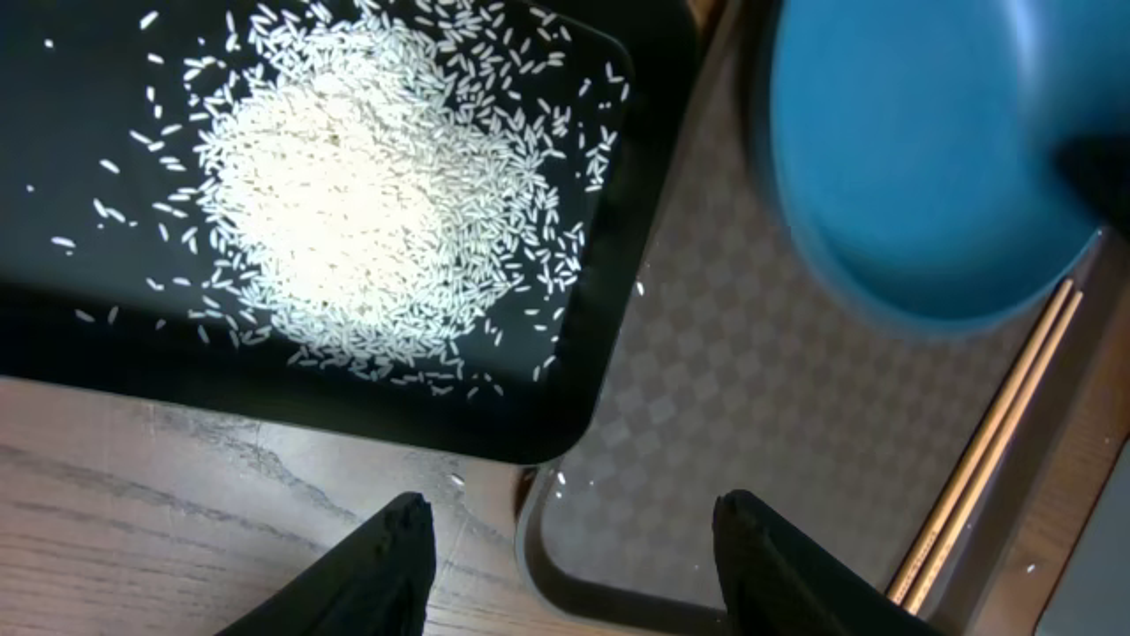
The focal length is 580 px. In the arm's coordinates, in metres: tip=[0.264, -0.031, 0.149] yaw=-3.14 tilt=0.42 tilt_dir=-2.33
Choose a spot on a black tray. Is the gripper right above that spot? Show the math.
Black tray: at (76, 98)
Going straight down, the gripper lands at: (458, 342)
Offset right in the image ≈ -0.128 m
Offset up in the image ≈ 0.091 m
Image right, in the arm's axes = (cos(yaw), sin(yaw)) = (cos(-3.14), sin(-3.14)) = (-1.000, -0.002)
Image up, in the arm's axes = (-sin(yaw), cos(yaw)) = (0.002, -1.000)
Move = offset right × image right + offset up × image up = -0.128 × (-1.000, -0.002) + 0.091 × (0.002, -1.000) = (0.128, -0.091) m
New position = tip + move = (0.264, -0.031) + (0.128, -0.091) = (0.392, -0.122) m
Length of the move = √(0.128² + (-0.091)²) = 0.157 m
Lined up (within 0.02 m)? 0.157 ≥ 0.02, so no
